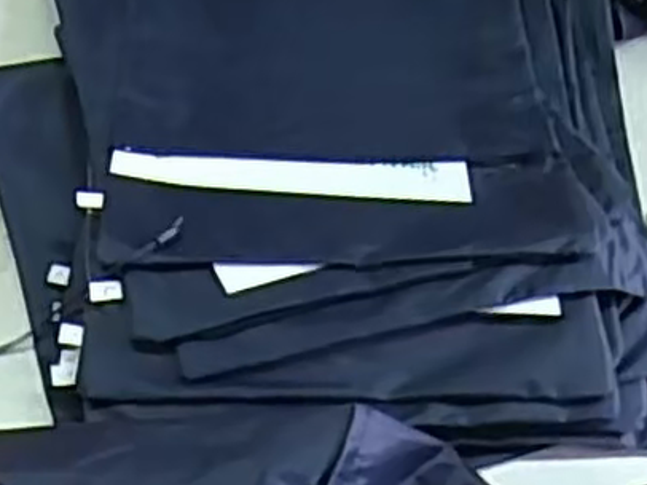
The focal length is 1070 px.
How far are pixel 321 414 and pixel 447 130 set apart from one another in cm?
26.5

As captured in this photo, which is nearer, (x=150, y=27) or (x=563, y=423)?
(x=563, y=423)

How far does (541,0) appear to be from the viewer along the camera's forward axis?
759 millimetres

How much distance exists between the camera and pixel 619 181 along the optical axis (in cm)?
65.9

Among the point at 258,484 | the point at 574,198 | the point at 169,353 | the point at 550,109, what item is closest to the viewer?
the point at 258,484

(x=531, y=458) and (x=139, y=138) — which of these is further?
(x=139, y=138)

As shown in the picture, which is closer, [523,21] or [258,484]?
[258,484]

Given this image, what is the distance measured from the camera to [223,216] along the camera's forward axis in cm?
58.9

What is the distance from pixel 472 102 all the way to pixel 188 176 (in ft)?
0.650

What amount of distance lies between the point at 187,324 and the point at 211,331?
0.013 m

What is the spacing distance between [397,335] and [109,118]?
22.8 centimetres

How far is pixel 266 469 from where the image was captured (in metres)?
0.447

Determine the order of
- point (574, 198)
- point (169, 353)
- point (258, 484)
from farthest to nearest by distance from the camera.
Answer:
1. point (574, 198)
2. point (169, 353)
3. point (258, 484)

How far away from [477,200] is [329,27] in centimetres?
16.9

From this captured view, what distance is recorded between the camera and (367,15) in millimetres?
724

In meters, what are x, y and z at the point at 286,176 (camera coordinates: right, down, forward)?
(-0.022, -0.039, 0.624)

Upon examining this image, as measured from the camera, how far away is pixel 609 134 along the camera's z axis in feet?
2.336

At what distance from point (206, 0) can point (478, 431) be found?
347mm

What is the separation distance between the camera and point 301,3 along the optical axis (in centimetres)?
72.1

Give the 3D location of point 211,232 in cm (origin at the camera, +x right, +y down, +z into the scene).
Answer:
(-6.1, -0.6, 58.0)

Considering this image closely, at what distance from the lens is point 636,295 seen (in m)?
0.605

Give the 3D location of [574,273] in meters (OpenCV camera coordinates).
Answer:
(0.138, 0.017, 0.593)

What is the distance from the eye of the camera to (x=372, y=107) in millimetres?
678
